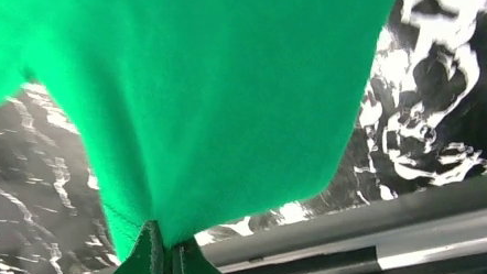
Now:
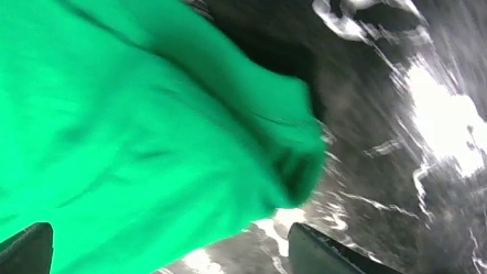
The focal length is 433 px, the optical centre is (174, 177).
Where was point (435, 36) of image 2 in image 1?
out of view
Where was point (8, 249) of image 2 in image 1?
on the gripper
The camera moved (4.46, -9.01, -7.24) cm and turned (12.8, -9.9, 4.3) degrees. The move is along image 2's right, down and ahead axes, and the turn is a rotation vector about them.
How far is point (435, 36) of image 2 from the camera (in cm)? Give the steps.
Match in image 1: out of view, so can't triangulate
Depth ≈ 16.1 cm
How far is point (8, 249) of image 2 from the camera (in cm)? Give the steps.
Match in image 1: it moves with the camera, so can't triangulate
Depth ≈ 11.6 cm
